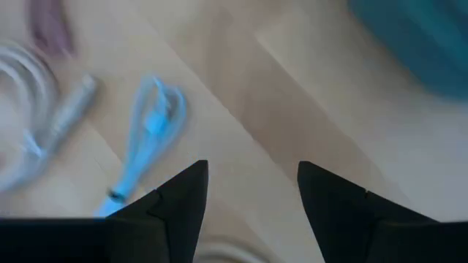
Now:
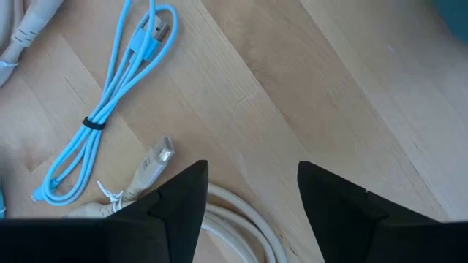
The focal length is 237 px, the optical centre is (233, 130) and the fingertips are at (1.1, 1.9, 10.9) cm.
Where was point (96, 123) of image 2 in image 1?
[120, 195]
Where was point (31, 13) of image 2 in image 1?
[66, 108]
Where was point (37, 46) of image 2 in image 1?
[71, 137]
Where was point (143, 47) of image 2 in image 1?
[158, 127]
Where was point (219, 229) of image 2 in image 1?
out of view
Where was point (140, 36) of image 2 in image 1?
[153, 118]
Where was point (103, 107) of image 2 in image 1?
[126, 181]
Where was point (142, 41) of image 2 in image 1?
[156, 122]
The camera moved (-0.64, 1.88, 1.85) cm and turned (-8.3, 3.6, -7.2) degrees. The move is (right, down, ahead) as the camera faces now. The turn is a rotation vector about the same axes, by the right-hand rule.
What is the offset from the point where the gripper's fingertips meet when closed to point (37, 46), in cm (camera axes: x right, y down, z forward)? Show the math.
Same point in image 1: (71, 137)
Lens distortion: small
With the camera's turn undone = (71, 137) rotated by (8.3, -3.6, 7.2) degrees = (49, 79)
Parallax in y = 79 − 46 = 33 px
Pixels from centre = 79 − 130 = -51 px
Depth = (focal length × move down − pixels from centre × move ahead) ÷ parallax = (237 × 1.88 − (-51) × 1.85) ÷ 33 = (445.56 − (-94.35)) ÷ 33 = 539.91 ÷ 33 = 16.4 cm
Right of the camera ≈ -13.7 cm
Down from the camera ≈ -5.9 cm
Offset = (right, down, depth) − fingertips = (-13.7, -5.9, 16.4) − (1.1, 1.9, 10.9) = (-14.8, -7.8, 5.5) cm
Between the fingers? no
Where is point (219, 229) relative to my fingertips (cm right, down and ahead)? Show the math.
Same point in image 1: out of view, so can't triangulate
Depth ≈ 16.6 cm
Right of the camera = (x − centre x) × depth ÷ focal length = (219 − 233) × 16.6 ÷ 237 = -1.0 cm
Down from the camera = (y − centre y) × depth ÷ focal length = (229 − 130) × 16.6 ÷ 237 = 6.9 cm
Offset = (right, down, depth) − fingertips = (-1.0, 6.9, 16.6) − (1.1, 1.9, 10.9) = (-2.1, 5.0, 5.7) cm
Between the fingers? no
